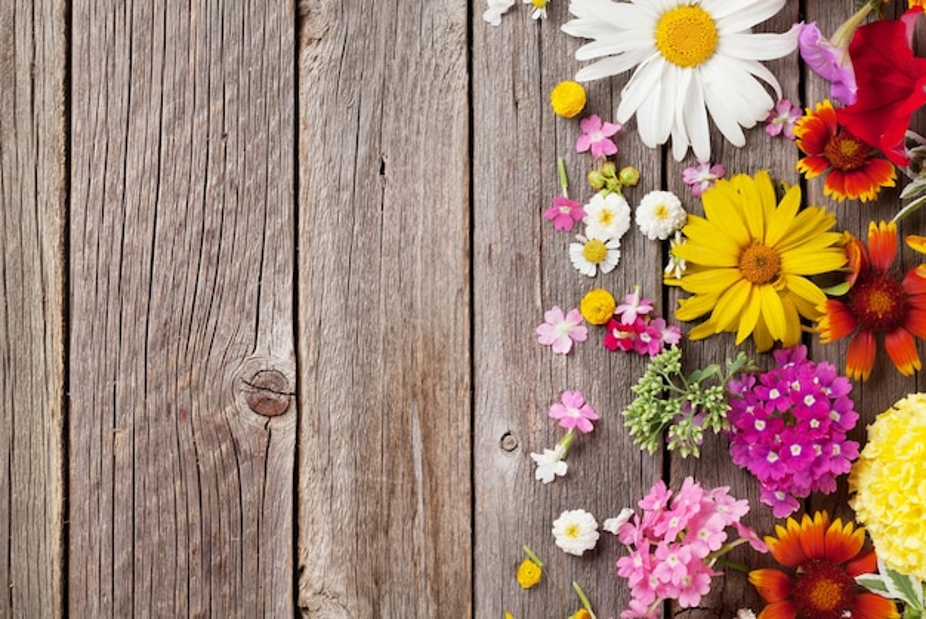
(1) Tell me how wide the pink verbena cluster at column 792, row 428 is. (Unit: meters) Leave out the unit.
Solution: 0.045
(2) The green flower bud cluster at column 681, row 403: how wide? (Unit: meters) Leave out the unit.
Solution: 0.041
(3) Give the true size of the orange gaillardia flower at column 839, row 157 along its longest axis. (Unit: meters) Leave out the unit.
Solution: 0.041
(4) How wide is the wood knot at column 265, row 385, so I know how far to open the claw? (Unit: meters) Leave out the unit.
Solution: 0.024
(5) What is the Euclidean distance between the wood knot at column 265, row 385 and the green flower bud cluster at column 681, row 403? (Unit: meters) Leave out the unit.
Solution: 0.165
